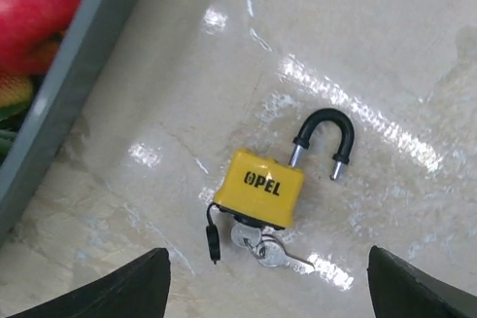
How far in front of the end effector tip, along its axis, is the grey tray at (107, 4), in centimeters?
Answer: About 10.9 cm
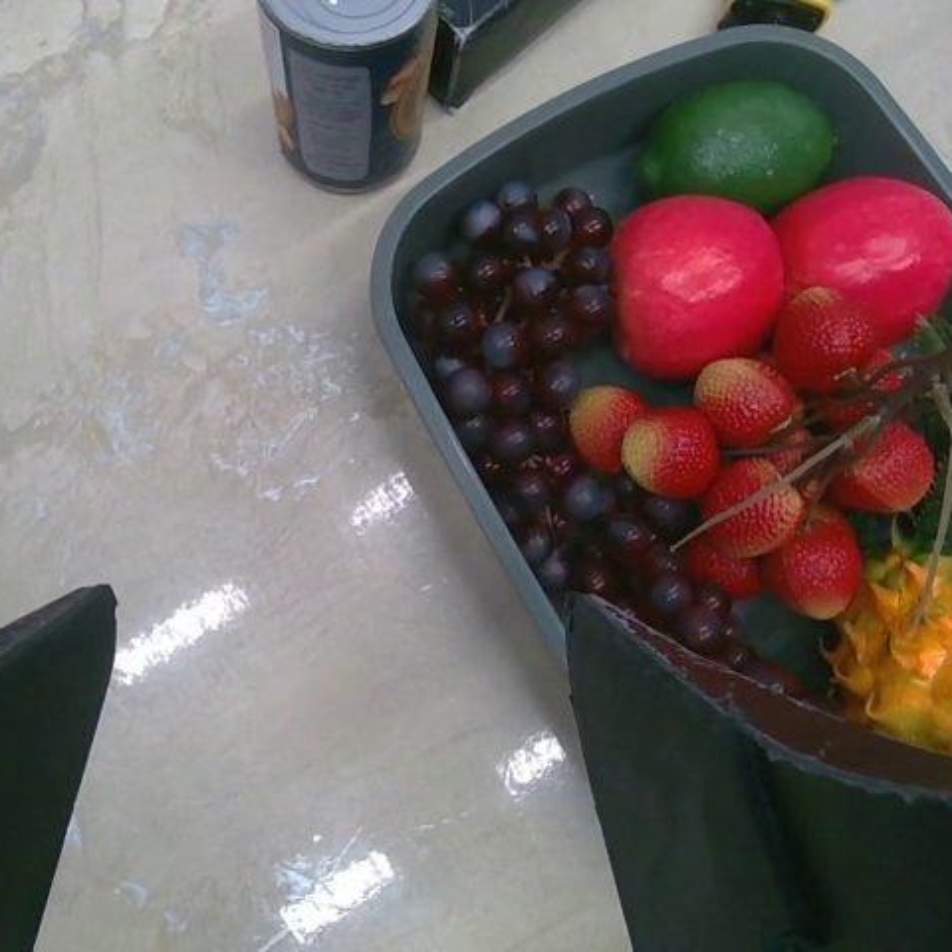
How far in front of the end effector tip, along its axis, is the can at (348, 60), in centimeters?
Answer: About 23.3 cm
